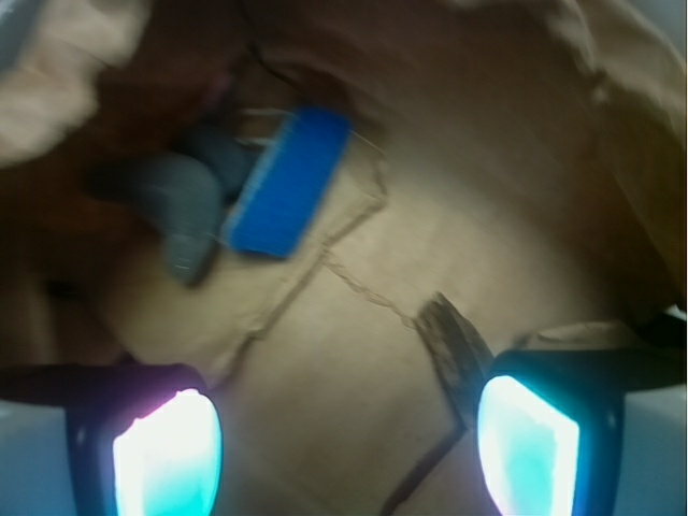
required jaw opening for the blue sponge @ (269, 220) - 3.0 centimetres
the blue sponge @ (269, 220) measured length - 6.7 centimetres
